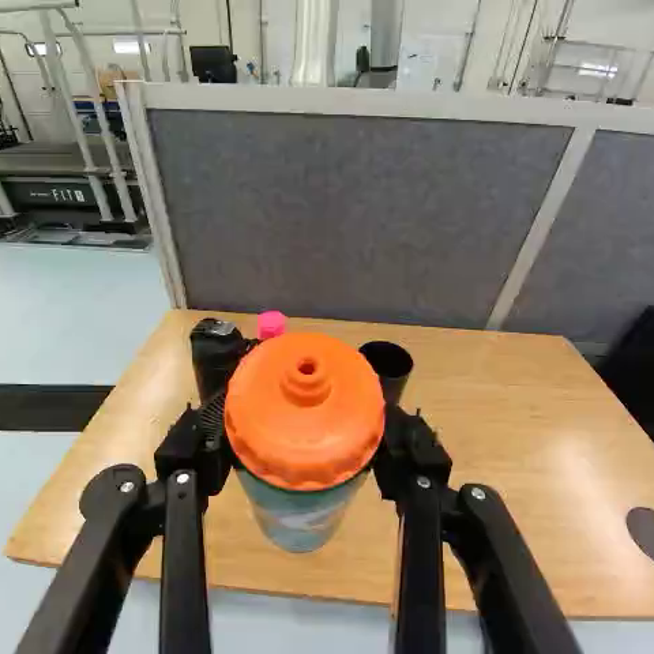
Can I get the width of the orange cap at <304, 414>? 6.4 centimetres
